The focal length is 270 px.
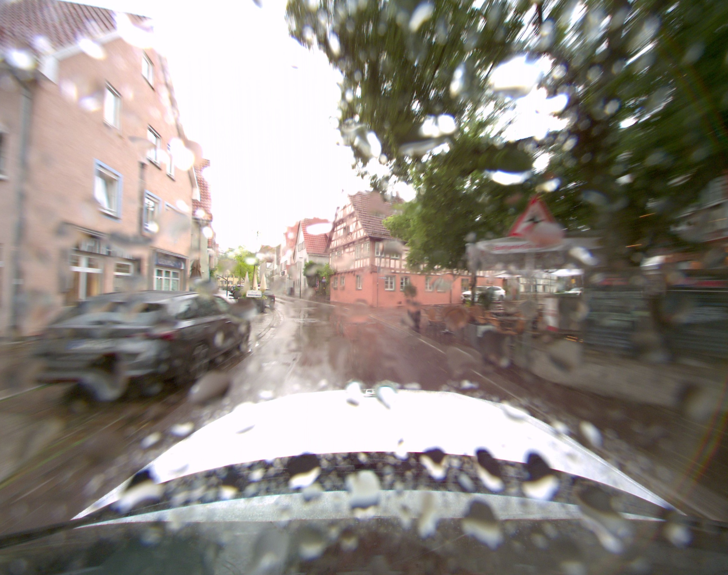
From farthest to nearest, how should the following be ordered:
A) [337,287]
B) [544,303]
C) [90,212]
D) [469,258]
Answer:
[337,287]
[90,212]
[469,258]
[544,303]

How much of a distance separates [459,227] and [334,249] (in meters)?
19.3

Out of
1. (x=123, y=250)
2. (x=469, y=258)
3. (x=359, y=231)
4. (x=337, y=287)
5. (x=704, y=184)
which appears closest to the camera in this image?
(x=704, y=184)

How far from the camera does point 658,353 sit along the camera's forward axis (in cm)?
425

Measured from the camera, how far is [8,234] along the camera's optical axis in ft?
21.1

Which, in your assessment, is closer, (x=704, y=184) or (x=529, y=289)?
(x=704, y=184)

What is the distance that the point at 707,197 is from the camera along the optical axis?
8540 mm

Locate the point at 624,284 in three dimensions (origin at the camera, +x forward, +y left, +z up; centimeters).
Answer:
(408, -383, 2)

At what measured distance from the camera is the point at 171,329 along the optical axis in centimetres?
385

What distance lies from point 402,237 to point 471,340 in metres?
10.1

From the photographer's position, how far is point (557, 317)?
5944 mm

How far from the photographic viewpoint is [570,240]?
226 inches

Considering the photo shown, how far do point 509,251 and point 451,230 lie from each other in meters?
3.65

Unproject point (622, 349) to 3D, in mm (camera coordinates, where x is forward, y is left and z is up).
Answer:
(3965, -3687, -906)

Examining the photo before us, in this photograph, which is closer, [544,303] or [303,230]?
[544,303]

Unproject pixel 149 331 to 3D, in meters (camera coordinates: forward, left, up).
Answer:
(3.71, 2.99, -0.62)

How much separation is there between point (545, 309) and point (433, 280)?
18785 mm

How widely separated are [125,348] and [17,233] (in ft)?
20.4

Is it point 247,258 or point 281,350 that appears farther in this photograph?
point 247,258

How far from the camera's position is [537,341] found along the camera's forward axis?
523cm

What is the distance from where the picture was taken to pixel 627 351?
12.8ft

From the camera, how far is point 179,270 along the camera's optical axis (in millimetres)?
13986

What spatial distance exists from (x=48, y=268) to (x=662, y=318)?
13.0 m
